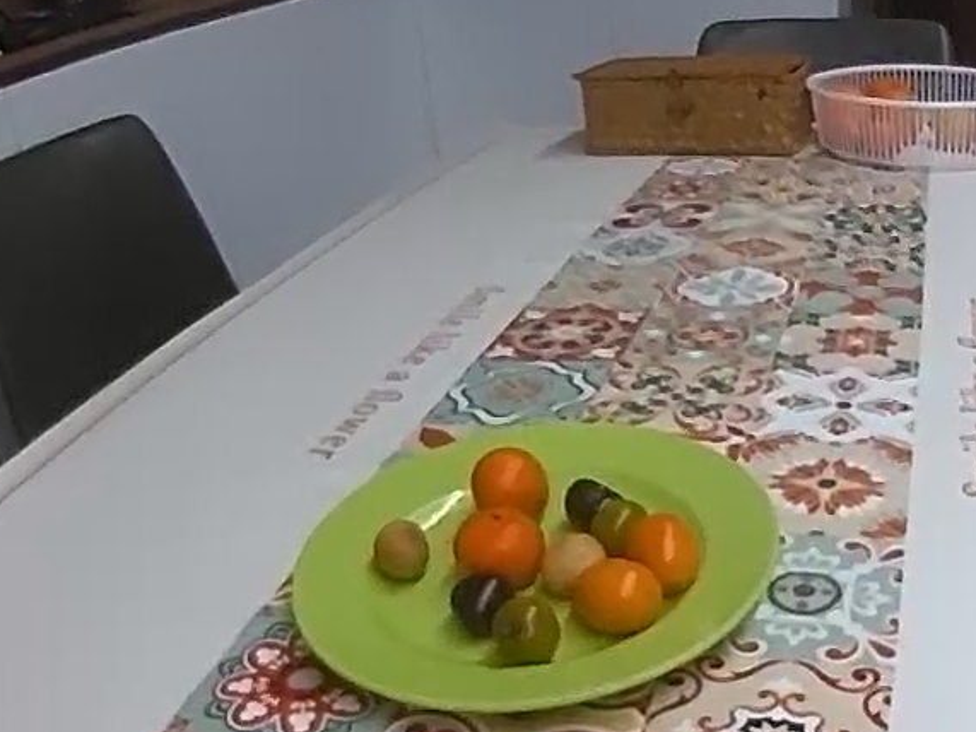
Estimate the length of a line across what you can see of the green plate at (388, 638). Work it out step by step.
True size ≈ 21.8 cm
Opposite edges: (296, 568), (771, 568)
Apparent size = 771 - 296 = 475 px
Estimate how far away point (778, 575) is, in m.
0.47
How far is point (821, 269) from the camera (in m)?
0.81
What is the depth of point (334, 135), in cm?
180.6
